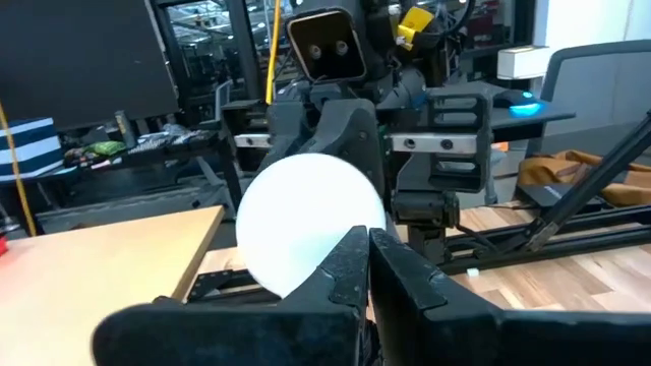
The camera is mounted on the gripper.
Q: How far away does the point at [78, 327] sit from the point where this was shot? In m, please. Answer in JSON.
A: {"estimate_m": 0.51}
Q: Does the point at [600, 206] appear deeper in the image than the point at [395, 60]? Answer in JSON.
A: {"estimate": true}
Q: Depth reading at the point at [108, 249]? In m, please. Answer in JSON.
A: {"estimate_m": 0.73}
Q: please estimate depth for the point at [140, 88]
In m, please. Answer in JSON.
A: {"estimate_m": 2.86}
